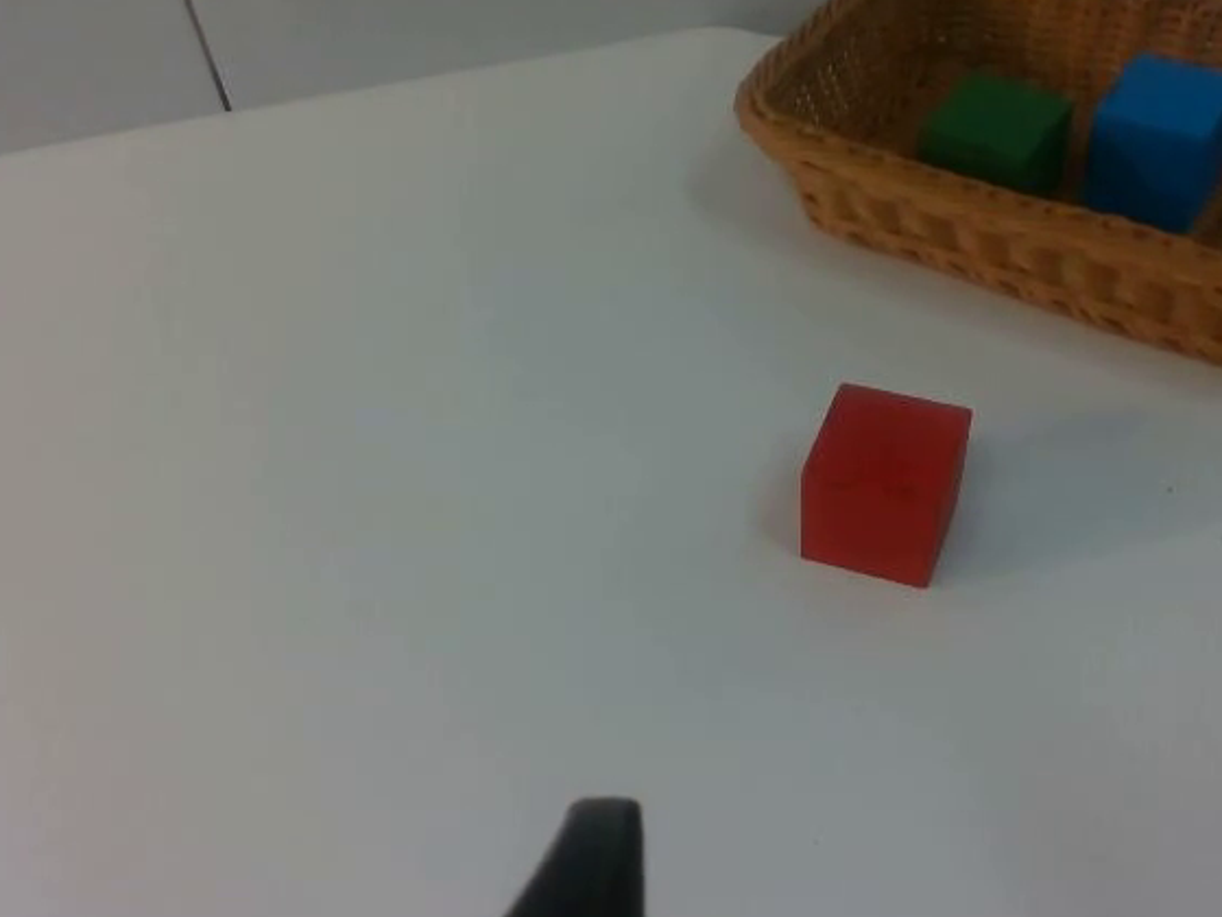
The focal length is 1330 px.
Q: Would the red cube @ (880, 479) make it through a 3 cm-wide passage?
[1] No [2] Yes
A: [1]
Q: Would you say the red cube @ (880, 479) or the blue cube @ (1166, 123) is farther from the camera?
[1] the red cube [2] the blue cube
A: [2]
